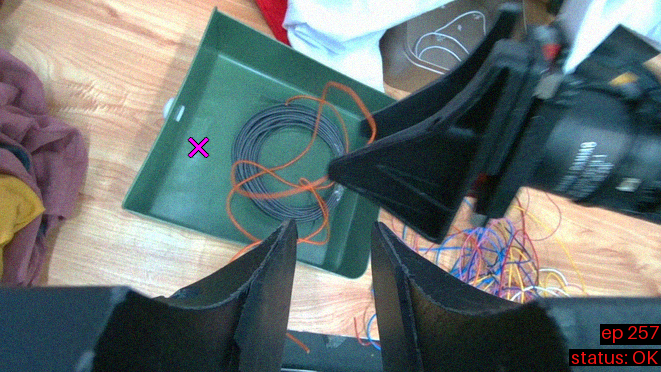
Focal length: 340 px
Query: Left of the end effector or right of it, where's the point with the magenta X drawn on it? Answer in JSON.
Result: {"value": "left"}
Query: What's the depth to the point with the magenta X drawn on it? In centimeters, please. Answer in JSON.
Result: {"value_cm": 31.9}
